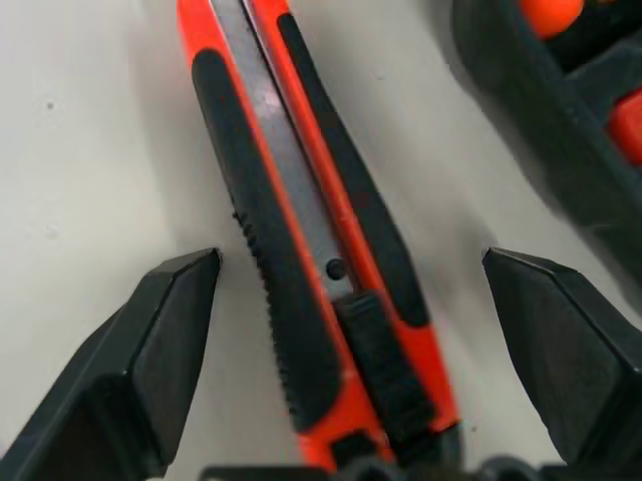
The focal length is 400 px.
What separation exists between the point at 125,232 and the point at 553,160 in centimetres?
10.8

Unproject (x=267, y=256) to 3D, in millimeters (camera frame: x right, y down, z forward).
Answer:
(-11, 3, 81)

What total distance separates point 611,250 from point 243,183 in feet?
0.30

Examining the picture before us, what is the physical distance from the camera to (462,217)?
10.8 centimetres

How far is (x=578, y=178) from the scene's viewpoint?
0.09m

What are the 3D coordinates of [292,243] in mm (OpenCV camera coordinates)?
(-6, 0, 81)

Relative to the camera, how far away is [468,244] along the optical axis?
10.7 centimetres

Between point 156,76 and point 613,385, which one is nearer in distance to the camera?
point 613,385

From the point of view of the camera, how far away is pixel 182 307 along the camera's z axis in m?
0.08

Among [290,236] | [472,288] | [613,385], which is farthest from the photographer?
[472,288]

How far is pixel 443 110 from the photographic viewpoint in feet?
0.37

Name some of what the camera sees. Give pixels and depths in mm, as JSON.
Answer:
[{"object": "utility knife", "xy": [300, 229], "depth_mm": 84}]

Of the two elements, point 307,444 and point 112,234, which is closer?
point 307,444

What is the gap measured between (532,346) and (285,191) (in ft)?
0.20

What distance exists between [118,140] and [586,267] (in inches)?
5.18

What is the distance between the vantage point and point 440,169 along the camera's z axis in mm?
110

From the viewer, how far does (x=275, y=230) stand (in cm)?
8.2

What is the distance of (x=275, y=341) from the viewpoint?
81 mm
